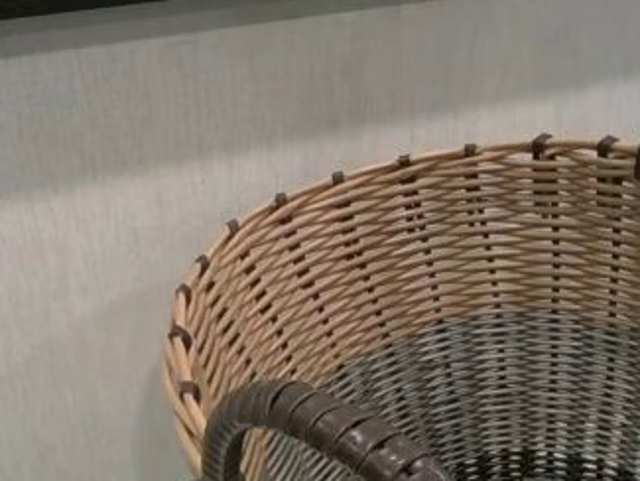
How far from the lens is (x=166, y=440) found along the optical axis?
65.2 centimetres

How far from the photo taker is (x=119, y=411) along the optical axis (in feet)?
2.023

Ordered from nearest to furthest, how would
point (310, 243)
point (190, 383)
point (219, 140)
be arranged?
point (190, 383) → point (310, 243) → point (219, 140)

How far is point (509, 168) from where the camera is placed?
45.2 cm

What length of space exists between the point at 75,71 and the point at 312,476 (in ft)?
0.961

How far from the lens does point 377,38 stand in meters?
0.580

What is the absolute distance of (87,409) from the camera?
603 millimetres

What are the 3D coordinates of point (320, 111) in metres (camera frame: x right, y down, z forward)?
(0.000, -0.096, 0.584)

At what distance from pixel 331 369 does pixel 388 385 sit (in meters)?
0.051

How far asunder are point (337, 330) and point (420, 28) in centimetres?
25.1

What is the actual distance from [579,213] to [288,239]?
169mm

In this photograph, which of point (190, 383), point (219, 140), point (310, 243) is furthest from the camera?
point (219, 140)

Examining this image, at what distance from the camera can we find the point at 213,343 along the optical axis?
0.391 m

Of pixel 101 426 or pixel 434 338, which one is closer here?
pixel 434 338

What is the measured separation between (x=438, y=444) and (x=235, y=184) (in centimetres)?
23.9

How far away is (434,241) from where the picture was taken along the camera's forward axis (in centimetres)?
48.4

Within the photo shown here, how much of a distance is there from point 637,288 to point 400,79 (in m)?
0.250

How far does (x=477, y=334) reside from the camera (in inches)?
20.06

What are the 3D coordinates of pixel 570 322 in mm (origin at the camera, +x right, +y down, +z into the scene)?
(159, 52, 487)

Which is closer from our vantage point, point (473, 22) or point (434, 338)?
point (434, 338)

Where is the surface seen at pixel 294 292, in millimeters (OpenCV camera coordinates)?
(-15, 31, 460)

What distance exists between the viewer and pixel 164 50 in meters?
0.513
